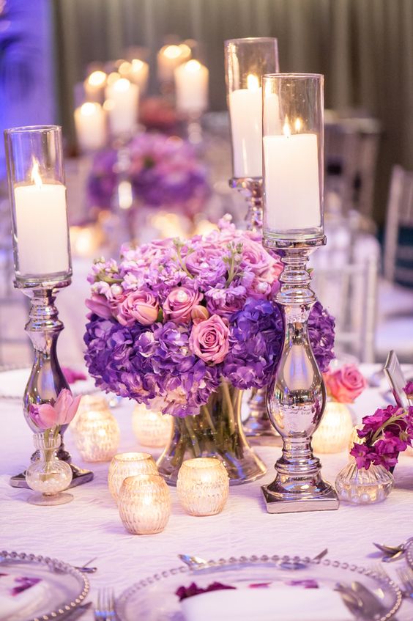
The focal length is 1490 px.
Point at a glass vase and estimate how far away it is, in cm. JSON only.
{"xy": [213, 439], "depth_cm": 211.5}
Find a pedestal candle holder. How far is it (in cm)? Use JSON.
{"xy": [295, 282], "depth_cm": 197.9}
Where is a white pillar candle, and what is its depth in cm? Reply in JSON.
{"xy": [42, 226], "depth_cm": 209.8}
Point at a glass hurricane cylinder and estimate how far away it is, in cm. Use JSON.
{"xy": [293, 155], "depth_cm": 197.1}
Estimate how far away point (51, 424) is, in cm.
204.4
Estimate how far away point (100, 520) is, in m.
1.983
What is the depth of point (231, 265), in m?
2.038
